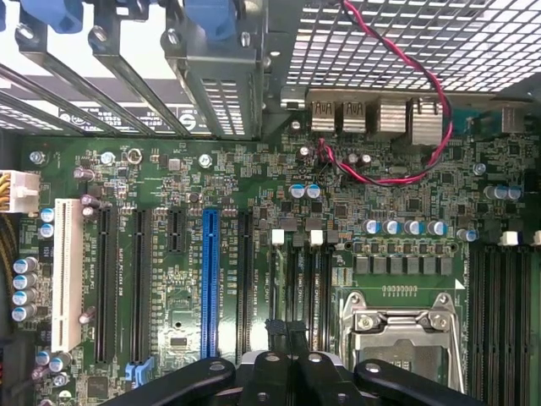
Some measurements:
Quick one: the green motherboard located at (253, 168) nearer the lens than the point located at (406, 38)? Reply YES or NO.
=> NO.
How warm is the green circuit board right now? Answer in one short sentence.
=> I can't tell its temperature from a photo.
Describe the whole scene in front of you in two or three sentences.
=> I'm looking into an open computer case at a green circuit board with long expansion and memory slots and a metal-framed processor socket. A twisted red and black cable hangs near the metal ports at the back, beside a metal grille. My black gripper reaches in from the bottom of the view.
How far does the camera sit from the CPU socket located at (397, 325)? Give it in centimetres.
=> 19.8
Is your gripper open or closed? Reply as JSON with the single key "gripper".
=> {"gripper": "closed"}
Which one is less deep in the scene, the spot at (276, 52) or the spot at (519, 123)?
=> spot at (276, 52)
